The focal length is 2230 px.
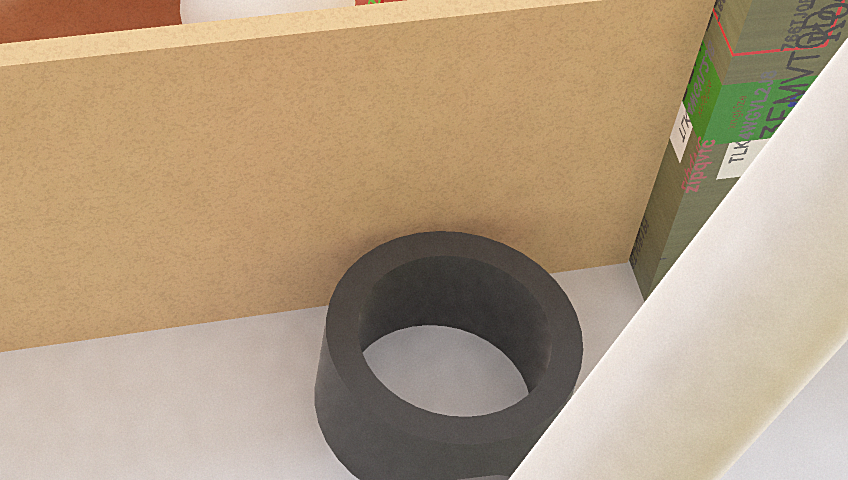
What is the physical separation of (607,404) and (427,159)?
31.9cm

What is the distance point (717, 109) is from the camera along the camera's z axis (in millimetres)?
848

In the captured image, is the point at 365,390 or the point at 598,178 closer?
the point at 365,390

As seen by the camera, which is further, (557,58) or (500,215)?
(500,215)

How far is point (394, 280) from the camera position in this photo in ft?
2.913

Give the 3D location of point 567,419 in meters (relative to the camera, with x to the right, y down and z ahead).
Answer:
(0.037, 0.046, 0.577)

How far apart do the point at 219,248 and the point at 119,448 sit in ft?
0.285

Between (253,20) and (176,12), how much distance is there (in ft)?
0.760

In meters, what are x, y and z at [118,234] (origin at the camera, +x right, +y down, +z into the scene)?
(-0.116, -0.002, 0.849)

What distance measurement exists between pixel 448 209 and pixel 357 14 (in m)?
0.125

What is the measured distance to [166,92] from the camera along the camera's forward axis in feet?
2.593

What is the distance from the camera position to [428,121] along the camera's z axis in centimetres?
84.4

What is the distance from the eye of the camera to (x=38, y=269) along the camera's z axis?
853 mm

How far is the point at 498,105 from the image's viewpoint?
33.35 inches

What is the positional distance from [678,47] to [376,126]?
119 millimetres

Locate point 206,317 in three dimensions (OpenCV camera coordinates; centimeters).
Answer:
(-8.8, 3.2, 90.8)

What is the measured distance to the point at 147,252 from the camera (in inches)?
33.95

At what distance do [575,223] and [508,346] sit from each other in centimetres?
5.8

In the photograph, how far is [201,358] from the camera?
0.900 m

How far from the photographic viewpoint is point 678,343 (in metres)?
0.526
